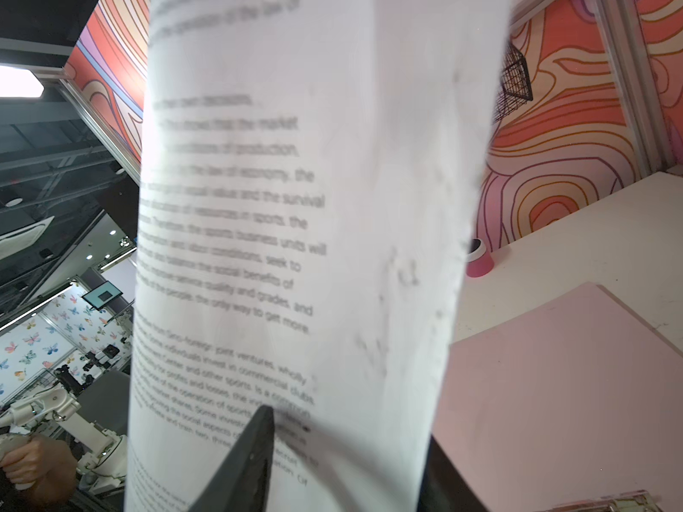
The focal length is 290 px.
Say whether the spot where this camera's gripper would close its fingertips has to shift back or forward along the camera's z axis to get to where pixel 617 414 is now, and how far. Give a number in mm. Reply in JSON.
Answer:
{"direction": "forward", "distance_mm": 235}

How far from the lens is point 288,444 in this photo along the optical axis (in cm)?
9.3

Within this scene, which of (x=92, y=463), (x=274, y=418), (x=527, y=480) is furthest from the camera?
(x=92, y=463)

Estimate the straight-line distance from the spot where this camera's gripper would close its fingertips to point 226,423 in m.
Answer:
0.036

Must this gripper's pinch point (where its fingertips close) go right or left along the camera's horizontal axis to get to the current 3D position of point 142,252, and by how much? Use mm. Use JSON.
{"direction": "left", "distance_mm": 72}

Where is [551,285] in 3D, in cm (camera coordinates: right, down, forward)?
(36.0, 4.7, 51.1)

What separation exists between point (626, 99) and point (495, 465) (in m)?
0.665

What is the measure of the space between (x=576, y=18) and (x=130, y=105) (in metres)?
0.962

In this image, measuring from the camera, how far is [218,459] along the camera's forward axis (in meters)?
0.102

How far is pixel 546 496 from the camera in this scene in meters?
0.309

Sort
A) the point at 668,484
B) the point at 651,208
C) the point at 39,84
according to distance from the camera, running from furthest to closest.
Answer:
the point at 39,84 → the point at 651,208 → the point at 668,484

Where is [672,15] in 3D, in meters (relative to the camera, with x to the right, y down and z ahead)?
(0.507, -0.345, 0.465)

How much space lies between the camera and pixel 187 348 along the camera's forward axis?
0.340ft

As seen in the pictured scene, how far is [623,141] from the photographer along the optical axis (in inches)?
24.02

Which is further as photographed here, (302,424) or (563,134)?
(563,134)

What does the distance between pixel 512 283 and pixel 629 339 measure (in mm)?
198

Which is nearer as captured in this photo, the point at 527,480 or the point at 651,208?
the point at 527,480

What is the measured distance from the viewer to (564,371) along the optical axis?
0.392m

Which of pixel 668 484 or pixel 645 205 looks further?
pixel 645 205

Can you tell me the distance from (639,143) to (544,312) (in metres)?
0.413

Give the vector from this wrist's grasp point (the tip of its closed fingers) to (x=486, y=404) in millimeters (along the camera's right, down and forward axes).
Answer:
(210, 147, 323)

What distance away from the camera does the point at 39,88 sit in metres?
0.594

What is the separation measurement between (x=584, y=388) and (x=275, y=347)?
0.438 metres

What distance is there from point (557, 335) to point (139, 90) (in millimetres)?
968

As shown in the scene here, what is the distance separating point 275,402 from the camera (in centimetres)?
9.3

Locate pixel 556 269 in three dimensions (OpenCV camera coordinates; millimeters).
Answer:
(385, 22, 533)

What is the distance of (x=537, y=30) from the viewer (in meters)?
0.553
